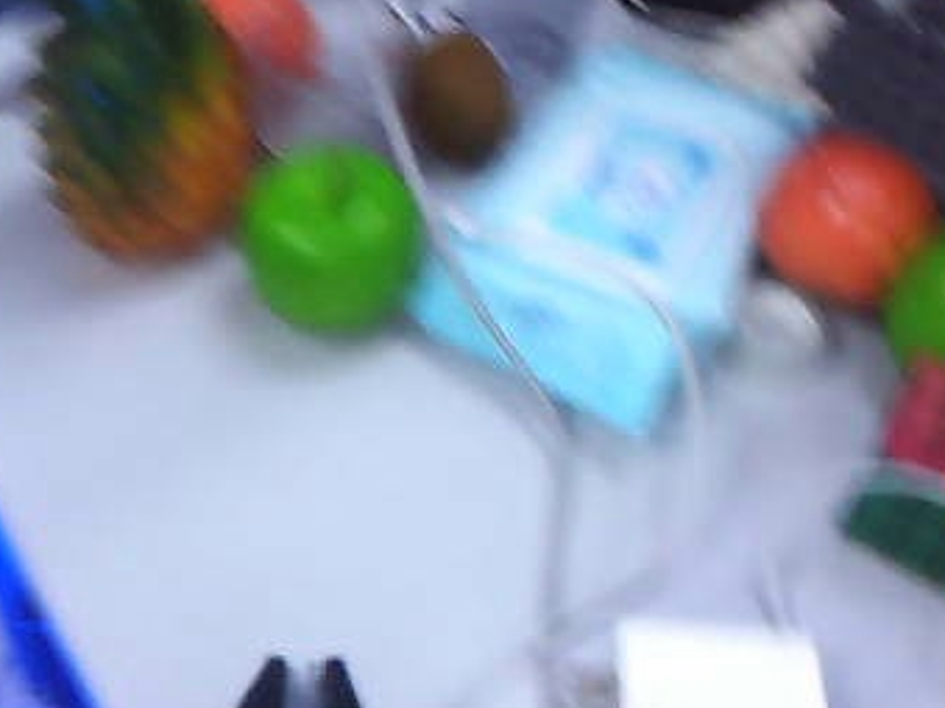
Q: Width across the big green apple at <333, 229>, please. In metres, please.
A: 0.08 m
Q: Can you tell how far the big green apple at <333, 229> is from the camera in metres?
A: 0.54 m
